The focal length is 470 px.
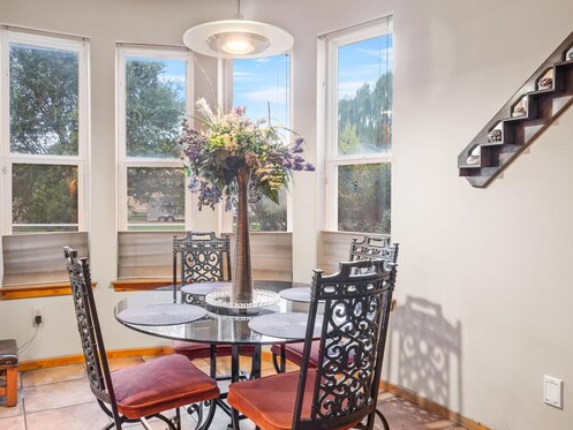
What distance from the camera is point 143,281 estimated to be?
3.80 metres

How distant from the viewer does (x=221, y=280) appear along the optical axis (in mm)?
3272

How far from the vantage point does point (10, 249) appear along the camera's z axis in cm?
344

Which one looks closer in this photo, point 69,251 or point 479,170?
point 69,251

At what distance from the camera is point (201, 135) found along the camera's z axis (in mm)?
2437

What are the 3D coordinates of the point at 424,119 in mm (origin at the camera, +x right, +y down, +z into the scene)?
(852, -591, 3015)

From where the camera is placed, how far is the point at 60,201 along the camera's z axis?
365 centimetres

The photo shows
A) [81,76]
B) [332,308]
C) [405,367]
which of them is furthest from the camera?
[81,76]

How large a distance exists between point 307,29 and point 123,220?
213cm

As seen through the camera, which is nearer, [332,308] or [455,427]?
[332,308]

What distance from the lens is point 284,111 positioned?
3.96 metres

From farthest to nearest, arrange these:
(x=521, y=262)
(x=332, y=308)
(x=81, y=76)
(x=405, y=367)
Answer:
(x=81, y=76), (x=405, y=367), (x=521, y=262), (x=332, y=308)

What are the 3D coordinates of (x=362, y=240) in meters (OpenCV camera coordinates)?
(0.51, 0.17, 3.28)

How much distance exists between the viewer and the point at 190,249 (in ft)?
10.6

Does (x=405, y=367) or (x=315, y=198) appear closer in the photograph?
(x=405, y=367)

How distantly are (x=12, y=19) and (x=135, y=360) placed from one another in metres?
2.76

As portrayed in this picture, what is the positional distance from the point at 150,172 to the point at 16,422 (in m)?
2.07

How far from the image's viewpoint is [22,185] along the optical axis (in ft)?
11.5

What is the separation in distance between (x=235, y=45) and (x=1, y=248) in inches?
91.9

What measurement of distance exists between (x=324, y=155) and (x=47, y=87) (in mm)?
2225

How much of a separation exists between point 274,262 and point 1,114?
2.37 metres

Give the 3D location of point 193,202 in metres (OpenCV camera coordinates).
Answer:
(-0.79, -0.11, 3.99)

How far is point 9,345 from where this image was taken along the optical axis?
120 inches
